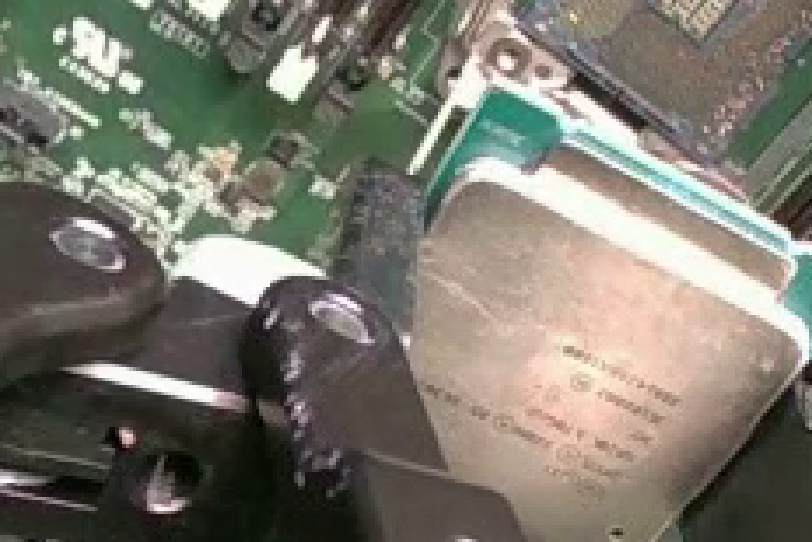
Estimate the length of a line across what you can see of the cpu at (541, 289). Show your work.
Real size ≈ 4.4 cm
Edges: (423, 190), (736, 454)
Apparent size = √((736 − 423)² + (454 − 190)²) = 409 px
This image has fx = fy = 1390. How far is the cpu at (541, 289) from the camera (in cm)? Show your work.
Depth = focal length × real size ÷ apparent size = 1390 × 4.4 ÷ 409 = 15.0 cm
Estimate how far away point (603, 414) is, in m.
0.149
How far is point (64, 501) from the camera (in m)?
0.107
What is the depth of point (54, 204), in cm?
10.6
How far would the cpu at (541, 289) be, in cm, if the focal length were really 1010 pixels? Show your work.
Depth = focal length × real size ÷ apparent size = 1010 × 4.4 ÷ 409 = 10.9 cm
